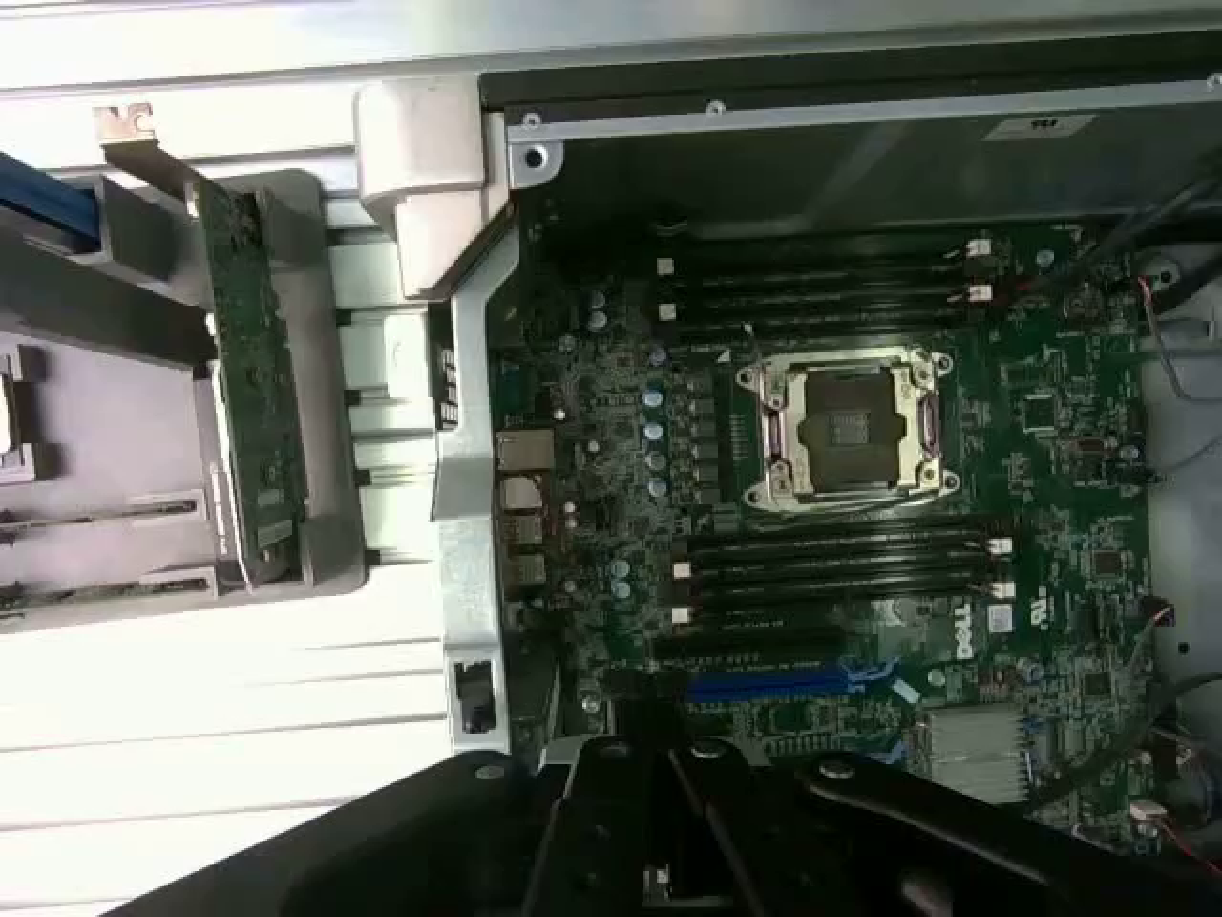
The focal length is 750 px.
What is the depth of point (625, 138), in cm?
20.6
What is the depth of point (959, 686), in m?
0.358
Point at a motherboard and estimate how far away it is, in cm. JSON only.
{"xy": [821, 478], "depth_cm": 35.2}
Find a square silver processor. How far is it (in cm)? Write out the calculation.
Location: (850, 428)
Endpoints: (760, 436), (937, 425)
Size in the image = √((937 - 760)² + (436 - 425)²) = 177 px
Physical size ≈ 8.4 cm
Distance = focal length × physical size / size in the image = 750 × 8.4 / 177 = 35.6 cm
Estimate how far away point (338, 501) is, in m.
0.365
